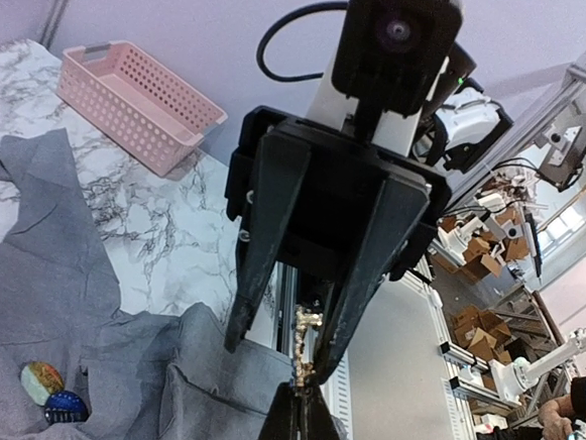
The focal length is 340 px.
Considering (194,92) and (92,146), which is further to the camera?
(194,92)

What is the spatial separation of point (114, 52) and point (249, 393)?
0.675 meters

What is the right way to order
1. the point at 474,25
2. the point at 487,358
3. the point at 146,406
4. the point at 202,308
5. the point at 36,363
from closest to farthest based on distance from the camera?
the point at 36,363 → the point at 146,406 → the point at 202,308 → the point at 474,25 → the point at 487,358

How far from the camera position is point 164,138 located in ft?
1.635

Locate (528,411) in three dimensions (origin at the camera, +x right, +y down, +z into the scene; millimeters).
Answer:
(1916, 1567, 2060)

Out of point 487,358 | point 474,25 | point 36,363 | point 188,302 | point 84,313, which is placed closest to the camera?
point 36,363

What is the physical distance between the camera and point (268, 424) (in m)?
0.070

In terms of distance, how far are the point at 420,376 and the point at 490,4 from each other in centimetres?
80.9

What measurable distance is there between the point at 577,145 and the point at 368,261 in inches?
30.97

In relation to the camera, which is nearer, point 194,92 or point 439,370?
point 194,92

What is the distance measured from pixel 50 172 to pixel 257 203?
40.2 cm

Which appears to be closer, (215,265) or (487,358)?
(215,265)

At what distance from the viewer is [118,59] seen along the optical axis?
61.9 cm

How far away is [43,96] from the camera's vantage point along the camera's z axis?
465 millimetres

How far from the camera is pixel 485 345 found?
240.7cm

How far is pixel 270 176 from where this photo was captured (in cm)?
12.2

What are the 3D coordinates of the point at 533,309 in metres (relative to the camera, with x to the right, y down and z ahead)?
(2.239, 0.836, 2.607)

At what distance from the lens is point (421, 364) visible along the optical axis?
70.2cm

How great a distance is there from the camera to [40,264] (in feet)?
1.018

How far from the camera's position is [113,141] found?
0.522 meters

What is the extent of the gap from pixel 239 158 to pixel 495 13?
0.701 metres

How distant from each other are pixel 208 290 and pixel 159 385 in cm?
16.9

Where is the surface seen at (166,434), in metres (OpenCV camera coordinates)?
(-0.110, 0.187, 0.247)
